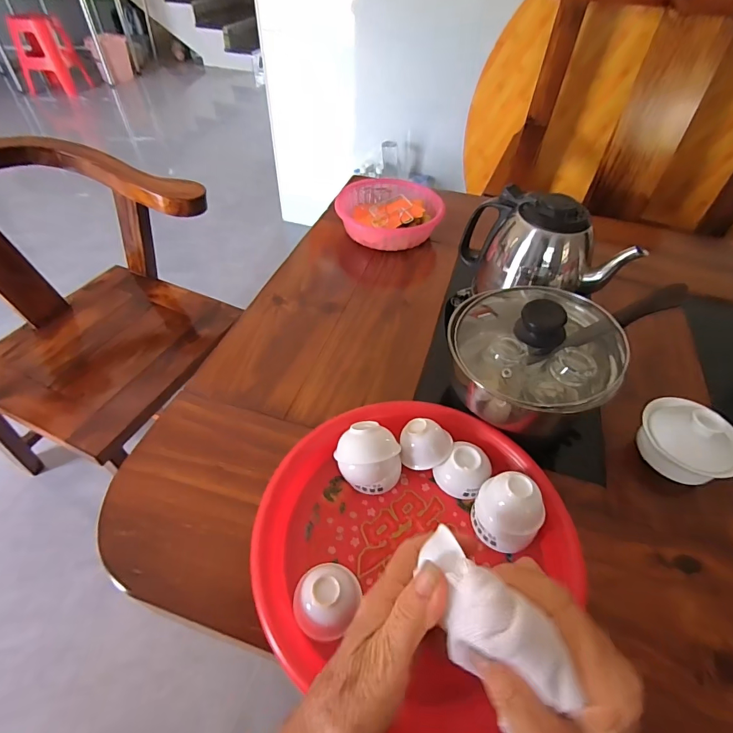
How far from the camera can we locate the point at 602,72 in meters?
1.26

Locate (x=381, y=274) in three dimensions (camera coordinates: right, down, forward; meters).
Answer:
(0.023, -0.139, 0.625)

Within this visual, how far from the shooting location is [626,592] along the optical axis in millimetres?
337

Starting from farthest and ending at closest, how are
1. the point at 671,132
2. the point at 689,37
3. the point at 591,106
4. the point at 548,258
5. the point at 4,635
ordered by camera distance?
the point at 591,106 → the point at 671,132 → the point at 689,37 → the point at 4,635 → the point at 548,258

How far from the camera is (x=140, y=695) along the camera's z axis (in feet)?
2.75

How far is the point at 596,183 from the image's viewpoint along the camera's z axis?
1.26 m

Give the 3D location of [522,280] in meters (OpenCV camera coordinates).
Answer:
(0.189, -0.104, 0.503)

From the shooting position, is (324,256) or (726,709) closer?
(726,709)

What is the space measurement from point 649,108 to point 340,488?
4.450ft

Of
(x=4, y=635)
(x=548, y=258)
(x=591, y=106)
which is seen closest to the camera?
(x=548, y=258)

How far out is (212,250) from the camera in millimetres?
1802

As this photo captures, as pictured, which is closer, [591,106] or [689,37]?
[689,37]

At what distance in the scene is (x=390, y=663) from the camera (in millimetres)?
207

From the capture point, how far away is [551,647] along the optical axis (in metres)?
0.18

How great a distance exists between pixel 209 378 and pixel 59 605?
86.0 centimetres

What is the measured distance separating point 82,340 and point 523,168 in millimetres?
1374

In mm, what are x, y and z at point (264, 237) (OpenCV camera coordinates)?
(-491, -625, 2007)

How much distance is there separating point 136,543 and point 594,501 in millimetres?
409

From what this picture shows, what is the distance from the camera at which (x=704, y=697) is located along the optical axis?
0.29 m

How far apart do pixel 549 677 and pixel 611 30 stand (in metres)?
1.63

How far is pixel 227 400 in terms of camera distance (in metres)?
0.45

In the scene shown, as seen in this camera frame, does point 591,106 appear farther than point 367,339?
Yes

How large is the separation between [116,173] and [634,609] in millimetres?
1139
